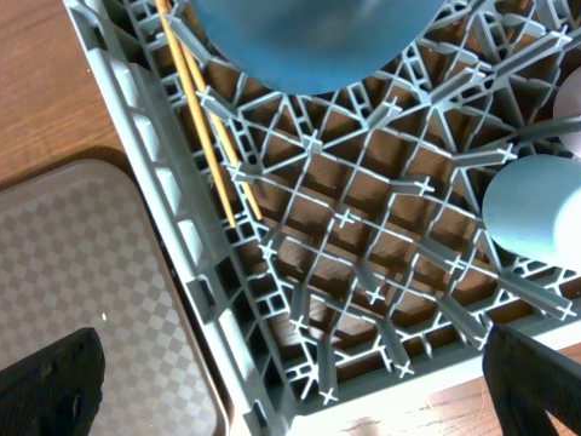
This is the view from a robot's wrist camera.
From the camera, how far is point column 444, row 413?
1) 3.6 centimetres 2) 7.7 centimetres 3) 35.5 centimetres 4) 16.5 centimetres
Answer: 3) 35.5 centimetres
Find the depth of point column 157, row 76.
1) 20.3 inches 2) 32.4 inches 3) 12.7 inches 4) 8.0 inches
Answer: 3) 12.7 inches
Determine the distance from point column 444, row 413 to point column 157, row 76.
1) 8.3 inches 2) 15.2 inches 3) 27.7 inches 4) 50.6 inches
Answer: 2) 15.2 inches
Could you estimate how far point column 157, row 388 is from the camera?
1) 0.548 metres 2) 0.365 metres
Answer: 2) 0.365 metres
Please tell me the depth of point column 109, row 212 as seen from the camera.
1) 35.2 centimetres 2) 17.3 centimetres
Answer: 1) 35.2 centimetres
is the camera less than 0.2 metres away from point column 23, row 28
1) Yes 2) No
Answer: 2) No
